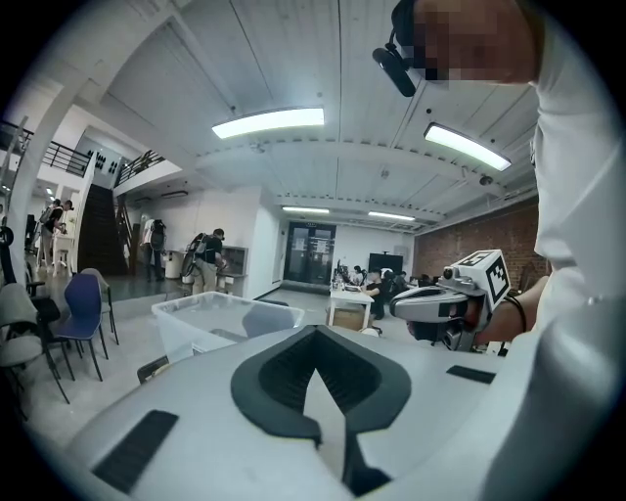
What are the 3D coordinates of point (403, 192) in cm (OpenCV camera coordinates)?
(200.1, -129.7, 284.2)

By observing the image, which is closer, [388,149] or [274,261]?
[388,149]

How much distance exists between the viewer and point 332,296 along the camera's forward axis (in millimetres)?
2029

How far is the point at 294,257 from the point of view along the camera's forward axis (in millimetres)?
4940

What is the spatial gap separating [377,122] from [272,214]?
332.1 centimetres

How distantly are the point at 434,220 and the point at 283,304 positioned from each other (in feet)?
15.05

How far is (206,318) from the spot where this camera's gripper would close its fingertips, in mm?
978

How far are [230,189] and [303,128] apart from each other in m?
2.64

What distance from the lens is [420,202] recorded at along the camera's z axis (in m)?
3.11

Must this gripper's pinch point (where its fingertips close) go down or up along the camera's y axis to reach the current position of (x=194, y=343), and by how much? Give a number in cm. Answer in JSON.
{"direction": "down", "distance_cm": 27.2}

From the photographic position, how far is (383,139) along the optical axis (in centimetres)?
157.3

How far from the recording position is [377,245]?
4.68 m

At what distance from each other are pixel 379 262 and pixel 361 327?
3.14 metres

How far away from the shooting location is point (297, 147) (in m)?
1.89

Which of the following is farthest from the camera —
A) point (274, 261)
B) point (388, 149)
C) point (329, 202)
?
point (274, 261)

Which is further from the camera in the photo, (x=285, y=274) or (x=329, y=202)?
(x=285, y=274)

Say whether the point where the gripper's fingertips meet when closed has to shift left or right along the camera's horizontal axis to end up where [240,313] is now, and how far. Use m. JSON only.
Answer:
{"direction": "left", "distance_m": 0.442}

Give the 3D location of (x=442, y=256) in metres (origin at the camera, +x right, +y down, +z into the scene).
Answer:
(3.631, 0.170, 3.354)

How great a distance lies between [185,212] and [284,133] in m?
3.75

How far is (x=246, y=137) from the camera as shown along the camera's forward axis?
176.4 cm

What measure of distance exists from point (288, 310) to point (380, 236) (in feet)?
15.35

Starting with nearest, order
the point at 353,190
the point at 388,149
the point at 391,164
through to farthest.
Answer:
the point at 388,149
the point at 391,164
the point at 353,190

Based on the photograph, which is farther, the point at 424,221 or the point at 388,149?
the point at 424,221

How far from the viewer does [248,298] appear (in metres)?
3.21

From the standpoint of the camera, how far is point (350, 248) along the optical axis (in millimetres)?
4756

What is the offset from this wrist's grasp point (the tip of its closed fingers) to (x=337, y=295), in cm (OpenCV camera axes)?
(36.5, 61.0, 202.8)

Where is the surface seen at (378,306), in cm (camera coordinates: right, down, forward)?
(106.6, 91.9, 222.0)
